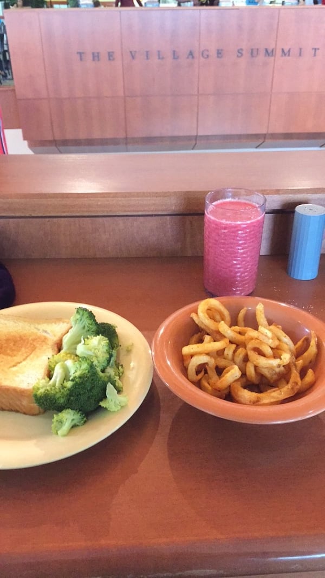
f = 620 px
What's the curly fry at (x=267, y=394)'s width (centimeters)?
1.2 cm
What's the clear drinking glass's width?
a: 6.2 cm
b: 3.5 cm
a
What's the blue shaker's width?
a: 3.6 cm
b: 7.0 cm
a
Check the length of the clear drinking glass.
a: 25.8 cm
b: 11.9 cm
b
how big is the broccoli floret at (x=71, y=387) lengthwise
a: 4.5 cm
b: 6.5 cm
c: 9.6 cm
b
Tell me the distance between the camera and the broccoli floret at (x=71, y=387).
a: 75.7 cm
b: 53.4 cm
b
